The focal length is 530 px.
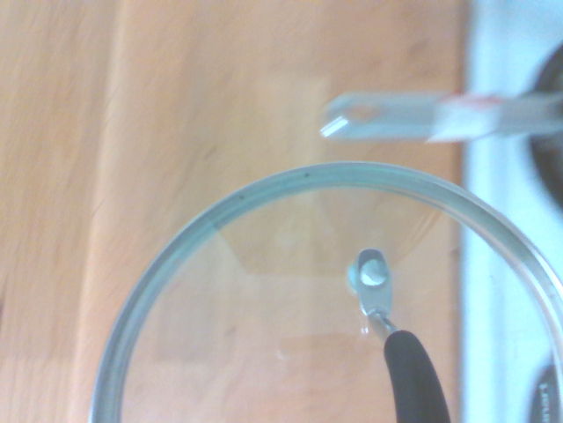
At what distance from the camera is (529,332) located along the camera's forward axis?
0.362 meters

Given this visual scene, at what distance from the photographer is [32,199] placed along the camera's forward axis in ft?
1.207

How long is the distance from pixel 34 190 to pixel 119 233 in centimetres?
6.6

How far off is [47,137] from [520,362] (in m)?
0.356

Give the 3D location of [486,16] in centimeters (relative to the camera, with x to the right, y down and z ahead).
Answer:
(15.2, -14.2, 40.2)

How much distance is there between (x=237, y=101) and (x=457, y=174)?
0.549 ft

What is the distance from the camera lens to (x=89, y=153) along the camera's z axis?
14.73 inches

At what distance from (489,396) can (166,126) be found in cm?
28.5

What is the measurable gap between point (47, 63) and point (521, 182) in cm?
34.9

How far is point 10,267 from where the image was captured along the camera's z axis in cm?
36.0

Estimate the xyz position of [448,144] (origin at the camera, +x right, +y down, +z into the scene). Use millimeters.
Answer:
(120, -45, 389)

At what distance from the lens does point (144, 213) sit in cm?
36.8

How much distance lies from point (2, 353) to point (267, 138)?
0.741 ft

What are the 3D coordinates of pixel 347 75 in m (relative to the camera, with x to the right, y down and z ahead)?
(0.047, -0.096, 0.391)

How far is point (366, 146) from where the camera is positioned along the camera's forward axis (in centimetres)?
38.5

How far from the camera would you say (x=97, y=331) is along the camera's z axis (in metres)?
0.353

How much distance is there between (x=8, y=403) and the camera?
1.130ft

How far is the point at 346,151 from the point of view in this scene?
1.254 feet
